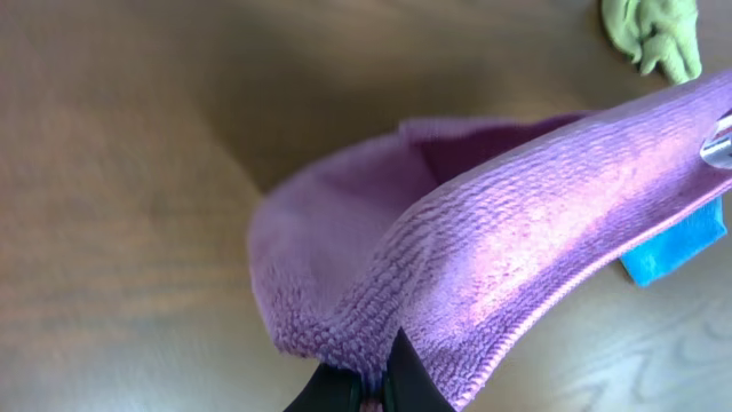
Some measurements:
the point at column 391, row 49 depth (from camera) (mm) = 331
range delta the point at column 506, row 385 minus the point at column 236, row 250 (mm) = 82
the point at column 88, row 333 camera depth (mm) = 215
